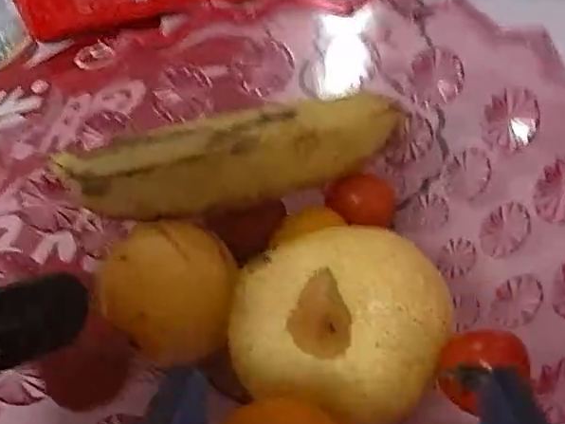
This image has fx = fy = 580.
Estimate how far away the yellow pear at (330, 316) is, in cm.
18.1
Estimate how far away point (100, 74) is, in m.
0.256
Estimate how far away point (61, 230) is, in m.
0.231
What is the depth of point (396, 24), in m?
0.266
